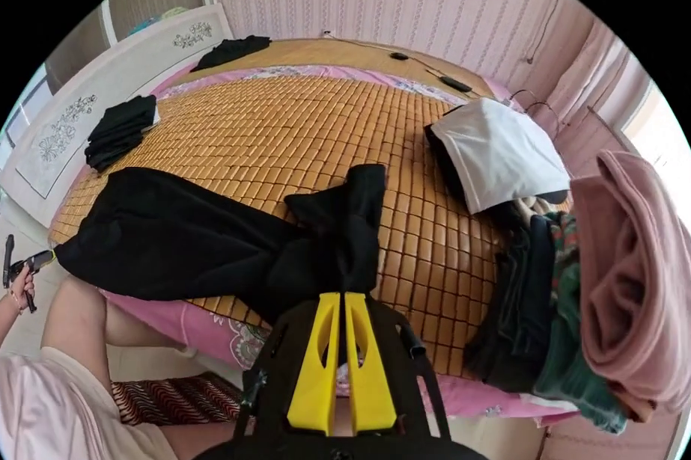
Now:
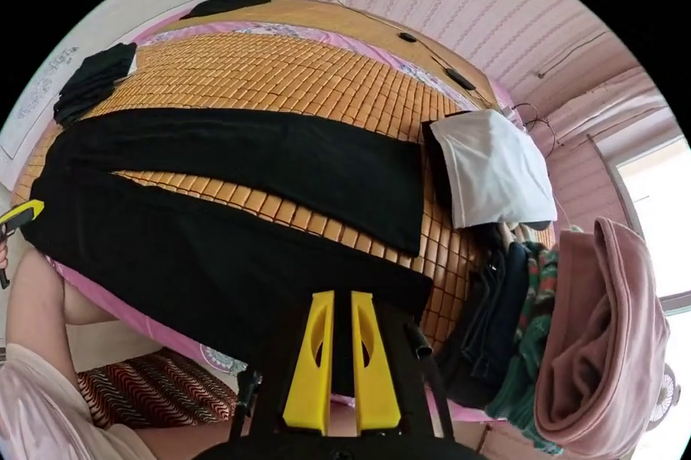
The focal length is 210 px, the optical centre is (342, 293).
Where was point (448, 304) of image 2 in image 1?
[478, 287]
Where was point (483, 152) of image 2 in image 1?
[483, 136]
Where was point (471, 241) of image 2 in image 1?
[492, 226]
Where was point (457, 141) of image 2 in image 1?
[457, 133]
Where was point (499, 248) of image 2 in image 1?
[521, 225]
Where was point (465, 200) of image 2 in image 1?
[476, 186]
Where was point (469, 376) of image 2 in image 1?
[511, 356]
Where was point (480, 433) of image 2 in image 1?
[538, 441]
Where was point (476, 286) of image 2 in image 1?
[504, 266]
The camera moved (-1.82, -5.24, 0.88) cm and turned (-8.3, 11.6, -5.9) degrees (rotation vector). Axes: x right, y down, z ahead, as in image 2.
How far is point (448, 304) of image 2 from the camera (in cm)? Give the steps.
In image 1: (478, 287)
Lens distortion: too large to triangulate
Depth by eye ≈ 31.8 cm
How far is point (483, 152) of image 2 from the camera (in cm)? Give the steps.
In image 1: (483, 136)
Lens distortion: too large to triangulate
Depth by eye ≈ 25.8 cm
